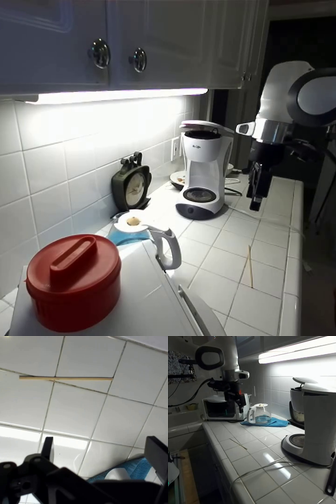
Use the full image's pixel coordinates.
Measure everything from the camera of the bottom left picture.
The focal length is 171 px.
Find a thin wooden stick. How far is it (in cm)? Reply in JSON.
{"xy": [67, 378], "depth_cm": 32.5}
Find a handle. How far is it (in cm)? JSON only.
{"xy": [118, 473], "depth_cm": 36.5}
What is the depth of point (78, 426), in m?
0.372
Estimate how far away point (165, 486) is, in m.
0.081
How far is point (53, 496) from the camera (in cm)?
9.8
